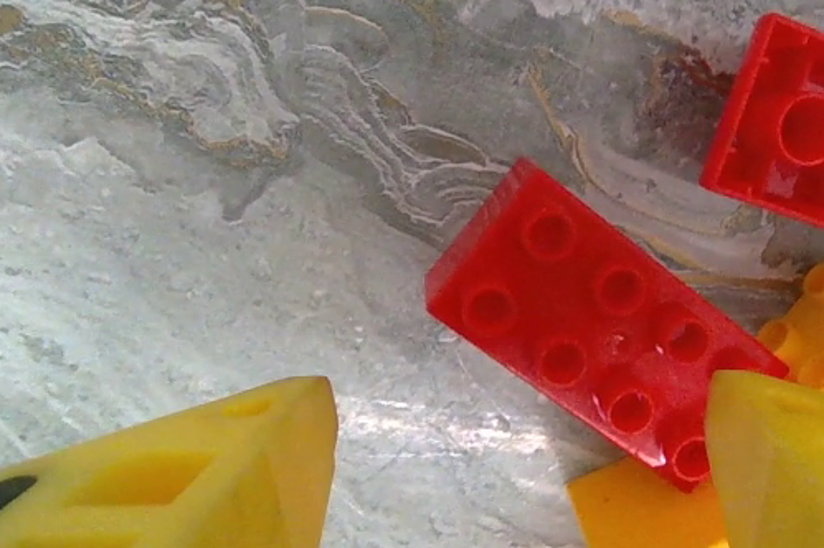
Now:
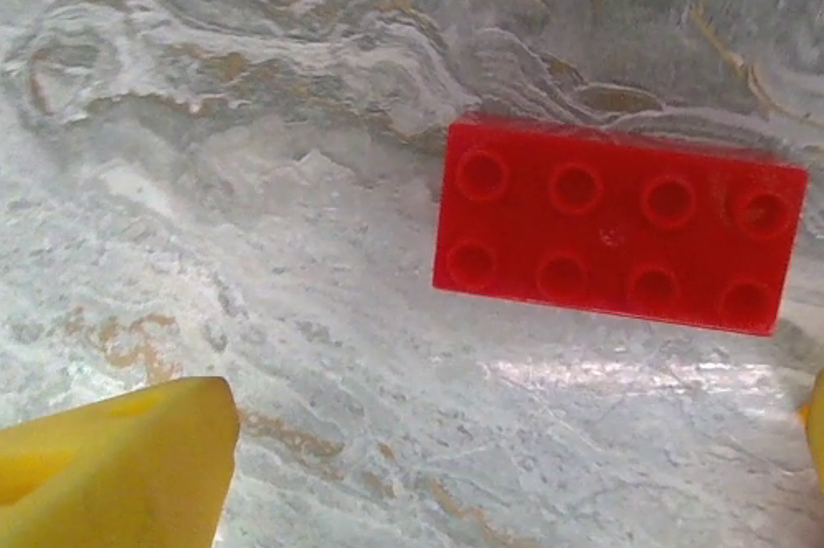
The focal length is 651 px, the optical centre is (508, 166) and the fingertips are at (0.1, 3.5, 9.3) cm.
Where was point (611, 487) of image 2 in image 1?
out of view
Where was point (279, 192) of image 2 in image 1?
[35, 178]
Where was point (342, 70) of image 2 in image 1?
[145, 54]
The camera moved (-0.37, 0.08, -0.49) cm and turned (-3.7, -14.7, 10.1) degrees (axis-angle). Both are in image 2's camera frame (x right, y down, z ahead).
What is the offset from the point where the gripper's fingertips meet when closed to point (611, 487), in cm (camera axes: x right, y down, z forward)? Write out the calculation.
In image 1: out of view, so can't triangulate
Estimated depth ≈ 14.8 cm
Right of the camera = (x − centre x) × depth ÷ focal length = (611 − 508) × 14.8 ÷ 651 = 2.3 cm
Down from the camera = (y − centre y) × depth ÷ focal length = (487 − 166) × 14.8 ÷ 651 = 7.3 cm
Offset = (right, down, depth) − fingertips = (2.3, 7.3, 14.8) − (0.1, 3.5, 9.3) = (2.2, 3.8, 5.5) cm
Between the fingers? no
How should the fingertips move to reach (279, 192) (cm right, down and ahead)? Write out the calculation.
In image 1: (35, 178)
Lens distortion: too large to triangulate
Estimated depth ≈ 14.1 cm
Right of the camera = (x − centre x) × depth ÷ focal length = (279 − 508) × 14.1 ÷ 651 = -5.0 cm
Down from the camera = (y − centre y) × depth ÷ focal length = (192 − 166) × 14.1 ÷ 651 = 0.6 cm
Offset = (right, down, depth) − fingertips = (-5.0, 0.6, 14.1) − (0.1, 3.5, 9.3) = (-5.1, -2.9, 4.8) cm
Between the fingers? no
